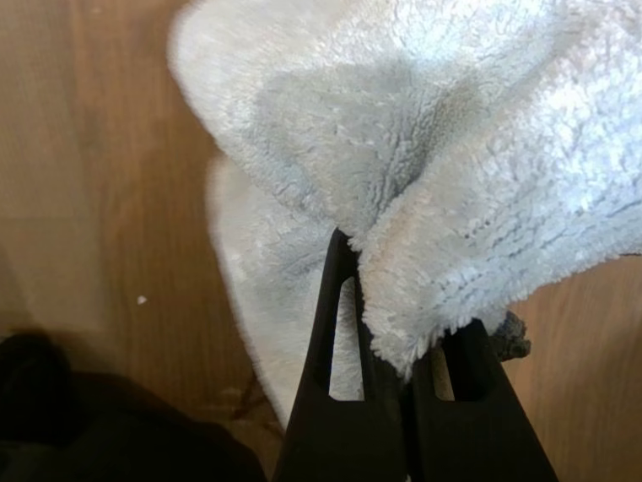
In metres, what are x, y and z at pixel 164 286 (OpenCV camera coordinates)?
(-0.146, 0.041, 0.506)

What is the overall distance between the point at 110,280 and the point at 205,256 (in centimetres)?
9.4

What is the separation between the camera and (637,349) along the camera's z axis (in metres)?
0.506

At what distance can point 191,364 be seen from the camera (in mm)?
537

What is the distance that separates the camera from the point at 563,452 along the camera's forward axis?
561mm

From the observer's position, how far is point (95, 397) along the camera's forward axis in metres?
0.560

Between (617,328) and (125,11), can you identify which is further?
(617,328)

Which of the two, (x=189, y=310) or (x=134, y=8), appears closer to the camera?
(x=134, y=8)

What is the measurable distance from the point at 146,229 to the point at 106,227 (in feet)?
0.116

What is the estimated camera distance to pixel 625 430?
0.545 metres

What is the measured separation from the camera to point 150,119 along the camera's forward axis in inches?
17.68

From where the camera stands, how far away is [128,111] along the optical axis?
0.448 meters

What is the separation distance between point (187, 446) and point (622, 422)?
0.435 metres

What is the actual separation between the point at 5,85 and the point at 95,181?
0.329ft

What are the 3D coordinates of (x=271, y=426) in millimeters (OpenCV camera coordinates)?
(-52, 190, 561)

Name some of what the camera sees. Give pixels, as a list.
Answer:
- fluffy pale blue-white microfibre cloth (517, 139)

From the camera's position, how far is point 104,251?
49.7 cm
